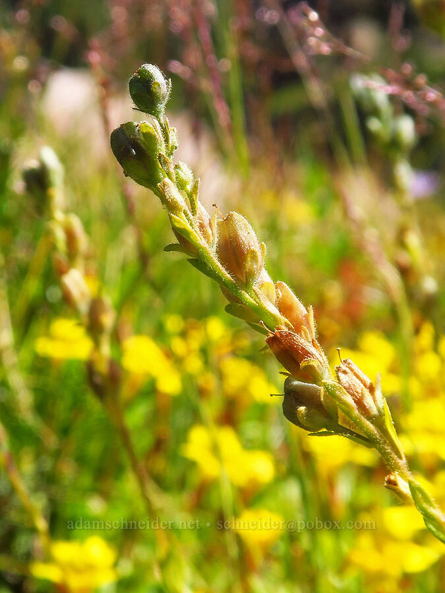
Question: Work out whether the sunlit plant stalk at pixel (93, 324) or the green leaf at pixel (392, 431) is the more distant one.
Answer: the sunlit plant stalk

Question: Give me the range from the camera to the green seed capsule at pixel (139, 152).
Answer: 7.3 cm

